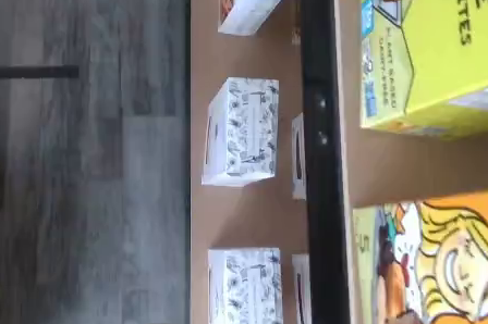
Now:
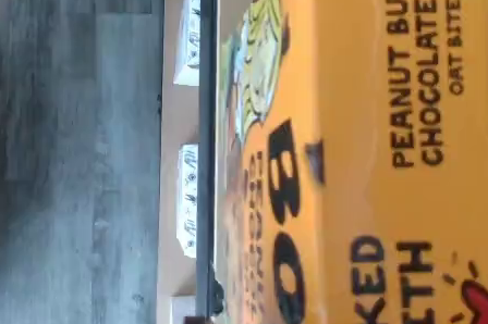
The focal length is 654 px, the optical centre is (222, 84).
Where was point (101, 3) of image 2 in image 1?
[128, 107]
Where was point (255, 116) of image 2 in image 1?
[454, 311]
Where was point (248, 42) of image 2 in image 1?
[426, 239]
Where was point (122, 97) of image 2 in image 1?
[148, 197]
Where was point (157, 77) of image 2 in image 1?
[182, 177]
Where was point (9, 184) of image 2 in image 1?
[39, 288]
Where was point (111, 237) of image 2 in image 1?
out of view
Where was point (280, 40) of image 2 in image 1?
out of view
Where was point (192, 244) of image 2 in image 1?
out of view
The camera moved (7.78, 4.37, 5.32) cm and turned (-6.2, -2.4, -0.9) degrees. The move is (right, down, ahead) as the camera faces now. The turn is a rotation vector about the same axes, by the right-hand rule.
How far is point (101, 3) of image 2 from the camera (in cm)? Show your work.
Match in image 1: (128, 107)
Lens distortion: small
With the camera's turn undone = (128, 107) rotated by (6.2, 2.4, 0.9) degrees = (156, 35)
Shift in x = 156 - 101 = 55 px
Pixels from centre = 156 - 222 = -66 px
Depth = (focal length · move right - pixels from centre · move ahead) / shift = (654 · 7.78 - (-66) · 5.32) / 55 = (5088.12 - (-351.12)) / 55 = 5439.24 / 55 = 98.9 cm
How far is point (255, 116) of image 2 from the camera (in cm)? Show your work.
Match in image 1: (454, 311)
Lens distortion: small
With the camera's turn undone = (454, 311) rotated by (6.2, 2.4, 0.9) degrees = (474, 241)
Shift in x = 474 - 255 = 219 px
Pixels from centre = 474 - 222 = 252 px
Depth = (focal length · move right - pixels from centre · move ahead) / shift = (654 · 7.78 - 252 · 5.32) / 219 = (5088.12 - 1340.64) / 219 = 3747.48 / 219 = 17.1 cm
